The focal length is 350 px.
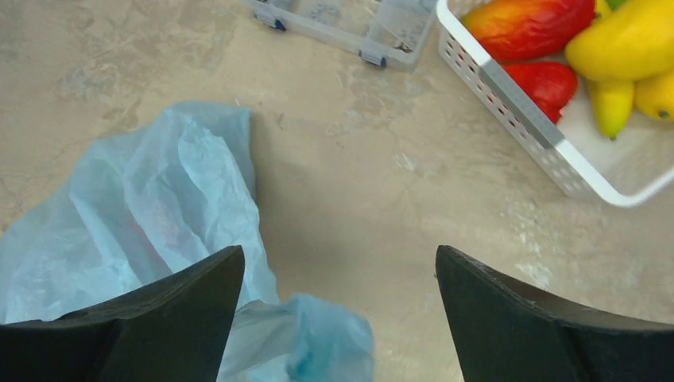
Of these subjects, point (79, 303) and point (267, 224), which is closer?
point (79, 303)

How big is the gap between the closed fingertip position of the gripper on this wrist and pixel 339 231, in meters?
0.20

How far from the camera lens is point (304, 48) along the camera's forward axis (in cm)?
36.7

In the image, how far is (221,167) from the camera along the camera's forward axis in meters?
0.26

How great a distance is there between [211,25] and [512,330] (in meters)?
0.42

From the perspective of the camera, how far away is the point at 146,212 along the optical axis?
25.2 cm

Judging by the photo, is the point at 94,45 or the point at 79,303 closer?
the point at 79,303

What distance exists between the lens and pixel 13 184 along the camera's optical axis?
0.41 meters

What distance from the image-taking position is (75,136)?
1.317 ft

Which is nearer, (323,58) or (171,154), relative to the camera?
(171,154)

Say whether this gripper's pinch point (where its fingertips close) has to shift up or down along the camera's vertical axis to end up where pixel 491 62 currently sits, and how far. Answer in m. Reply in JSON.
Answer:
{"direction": "up", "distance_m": 0.125}

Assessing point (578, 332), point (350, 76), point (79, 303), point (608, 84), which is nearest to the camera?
point (578, 332)

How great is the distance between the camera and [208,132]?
26.8 cm

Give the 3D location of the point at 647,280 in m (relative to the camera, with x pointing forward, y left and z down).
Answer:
(0.303, -0.270, 0.075)

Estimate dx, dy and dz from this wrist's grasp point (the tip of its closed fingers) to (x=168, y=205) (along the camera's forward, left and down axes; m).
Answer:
(0.105, 0.127, -0.019)

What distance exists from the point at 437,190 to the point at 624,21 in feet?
0.61

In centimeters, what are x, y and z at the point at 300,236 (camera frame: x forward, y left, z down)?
(35.3, 4.3, 4.2)

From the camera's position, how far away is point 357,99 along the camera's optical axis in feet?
1.16

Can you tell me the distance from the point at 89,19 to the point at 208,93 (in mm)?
188

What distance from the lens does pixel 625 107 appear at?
28.7cm

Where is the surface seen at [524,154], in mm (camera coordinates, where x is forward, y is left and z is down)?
(327, -172, -39)

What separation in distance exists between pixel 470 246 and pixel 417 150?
105 millimetres

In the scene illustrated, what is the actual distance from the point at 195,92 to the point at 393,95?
21.8 cm

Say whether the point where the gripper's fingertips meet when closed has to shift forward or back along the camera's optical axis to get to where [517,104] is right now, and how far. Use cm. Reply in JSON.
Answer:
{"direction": "forward", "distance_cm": 10.4}

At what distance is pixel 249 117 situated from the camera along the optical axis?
36.1 cm

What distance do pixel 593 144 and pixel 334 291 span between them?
0.920ft

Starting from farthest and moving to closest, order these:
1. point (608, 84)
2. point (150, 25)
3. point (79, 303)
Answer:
point (150, 25)
point (608, 84)
point (79, 303)
